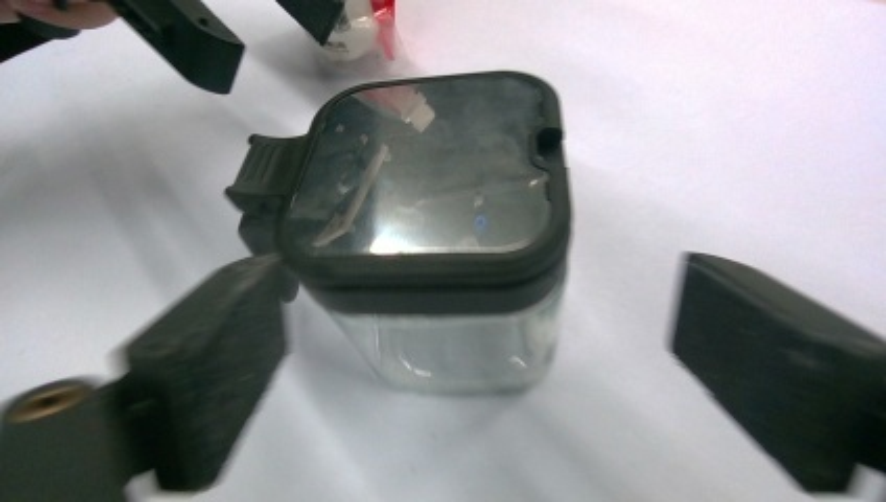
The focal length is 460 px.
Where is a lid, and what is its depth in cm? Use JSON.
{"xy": [429, 208], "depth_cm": 11.4}
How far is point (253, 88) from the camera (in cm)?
31.1
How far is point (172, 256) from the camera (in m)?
0.235
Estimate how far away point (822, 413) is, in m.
0.063
